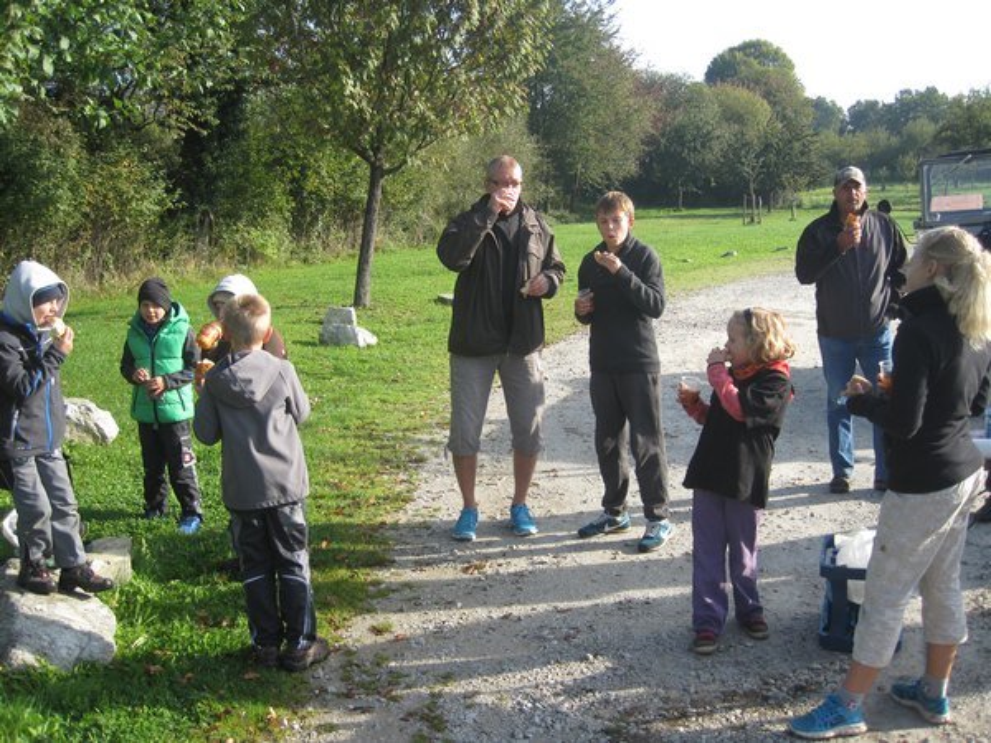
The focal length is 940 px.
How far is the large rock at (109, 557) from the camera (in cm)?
478.5
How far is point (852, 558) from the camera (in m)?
4.246
